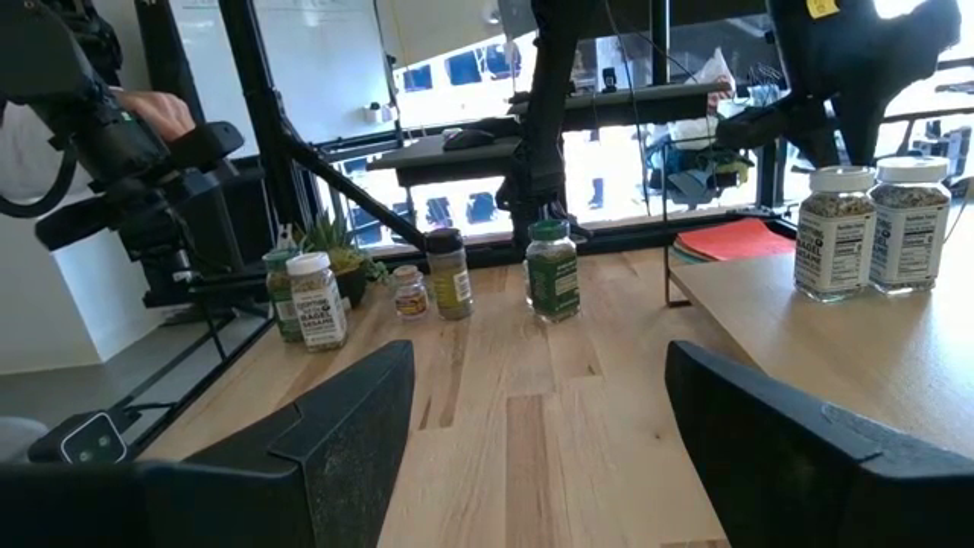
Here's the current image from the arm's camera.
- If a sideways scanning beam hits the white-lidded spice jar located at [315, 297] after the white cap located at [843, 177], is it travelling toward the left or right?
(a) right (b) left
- (b) left
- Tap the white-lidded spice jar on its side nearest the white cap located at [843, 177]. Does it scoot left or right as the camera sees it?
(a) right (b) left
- (b) left
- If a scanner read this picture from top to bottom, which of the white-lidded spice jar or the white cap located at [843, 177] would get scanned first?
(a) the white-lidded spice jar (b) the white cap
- (b) the white cap
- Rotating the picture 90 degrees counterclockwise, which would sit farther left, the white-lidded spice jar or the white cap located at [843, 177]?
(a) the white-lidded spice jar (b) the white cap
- (b) the white cap
